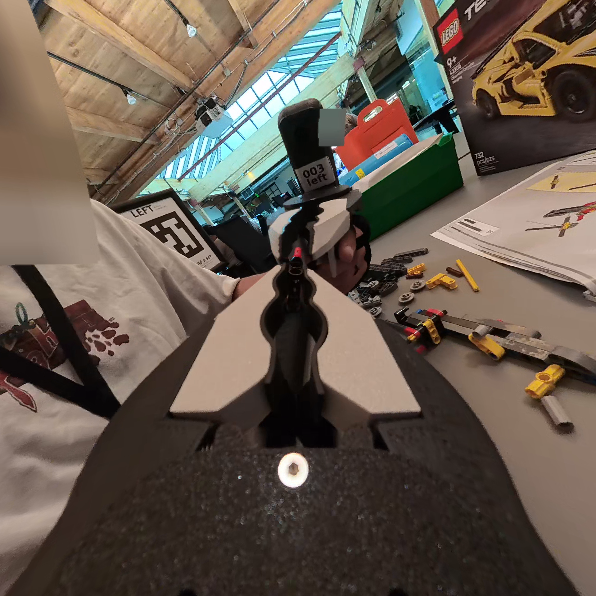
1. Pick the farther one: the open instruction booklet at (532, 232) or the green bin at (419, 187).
The green bin is further away.
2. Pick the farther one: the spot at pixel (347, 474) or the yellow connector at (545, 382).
The yellow connector at (545, 382) is further away.
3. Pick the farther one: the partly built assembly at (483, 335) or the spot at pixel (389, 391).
The partly built assembly at (483, 335) is further away.
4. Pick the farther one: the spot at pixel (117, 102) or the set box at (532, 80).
The spot at pixel (117, 102) is further away.
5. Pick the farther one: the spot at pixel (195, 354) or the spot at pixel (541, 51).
The spot at pixel (541, 51) is further away.
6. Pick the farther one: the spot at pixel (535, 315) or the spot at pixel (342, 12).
The spot at pixel (342, 12) is further away.
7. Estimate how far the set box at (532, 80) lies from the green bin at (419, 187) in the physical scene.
approx 19.5 cm
